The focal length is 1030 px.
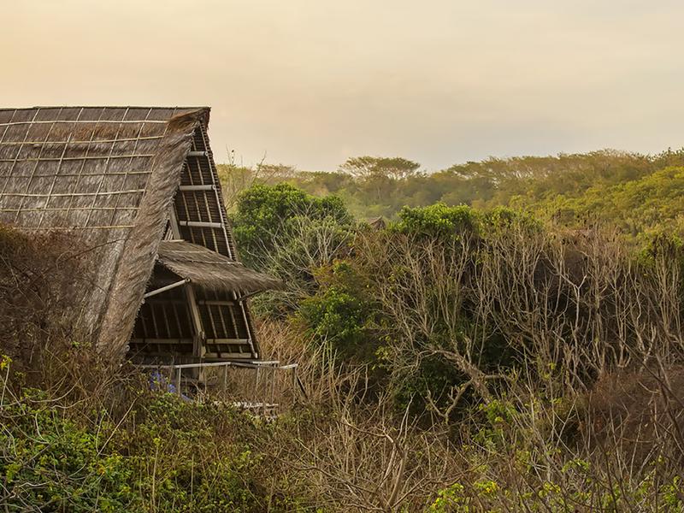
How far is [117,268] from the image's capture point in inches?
537

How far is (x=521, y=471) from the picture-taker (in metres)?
6.80

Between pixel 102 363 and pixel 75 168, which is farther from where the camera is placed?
pixel 75 168

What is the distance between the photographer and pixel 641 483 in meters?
7.27

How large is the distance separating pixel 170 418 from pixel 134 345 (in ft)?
17.3

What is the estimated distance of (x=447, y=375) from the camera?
1917cm

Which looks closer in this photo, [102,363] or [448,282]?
[102,363]

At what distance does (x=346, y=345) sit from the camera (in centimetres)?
2075

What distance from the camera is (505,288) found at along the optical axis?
19297 mm

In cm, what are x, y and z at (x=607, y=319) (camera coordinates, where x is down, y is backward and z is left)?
(115, -1878, -484)

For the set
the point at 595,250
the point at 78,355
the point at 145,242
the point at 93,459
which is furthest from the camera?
the point at 595,250

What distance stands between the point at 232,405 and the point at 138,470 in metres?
2.33

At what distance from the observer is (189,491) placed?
391 inches

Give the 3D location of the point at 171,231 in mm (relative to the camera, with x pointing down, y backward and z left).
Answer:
(-405, -16531, 2737)

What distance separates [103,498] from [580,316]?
476 inches

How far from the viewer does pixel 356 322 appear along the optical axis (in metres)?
20.7

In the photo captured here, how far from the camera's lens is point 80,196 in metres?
15.3

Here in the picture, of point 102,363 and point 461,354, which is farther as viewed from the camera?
point 461,354

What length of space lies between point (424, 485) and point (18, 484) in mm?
3386

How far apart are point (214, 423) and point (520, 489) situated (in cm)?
641

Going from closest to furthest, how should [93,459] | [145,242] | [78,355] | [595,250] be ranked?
[93,459]
[78,355]
[145,242]
[595,250]

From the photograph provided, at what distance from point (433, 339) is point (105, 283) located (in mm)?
7392

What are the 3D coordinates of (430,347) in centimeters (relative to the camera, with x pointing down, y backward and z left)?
(165, -1870, -161)
